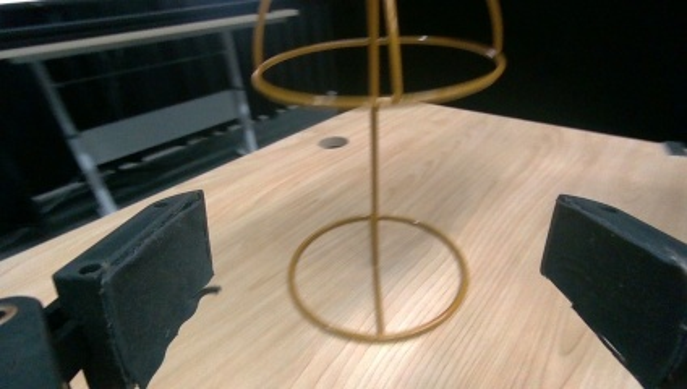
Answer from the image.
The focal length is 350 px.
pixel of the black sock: black sock not found
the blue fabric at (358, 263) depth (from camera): not in this picture
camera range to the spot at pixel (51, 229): 60.0 inches
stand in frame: yes
